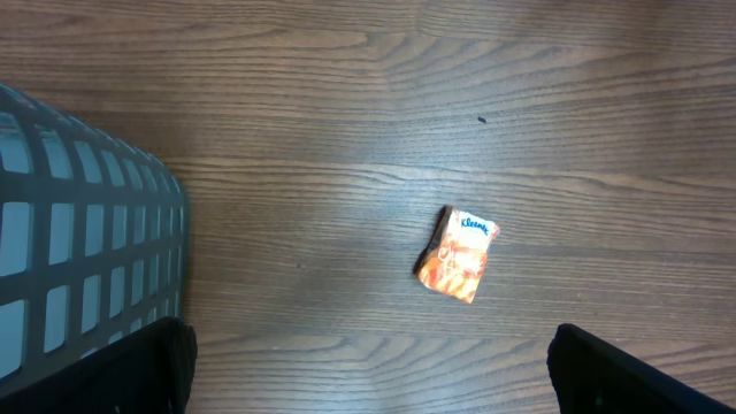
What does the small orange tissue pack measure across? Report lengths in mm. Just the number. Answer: 49
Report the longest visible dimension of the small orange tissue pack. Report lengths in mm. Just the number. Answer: 71
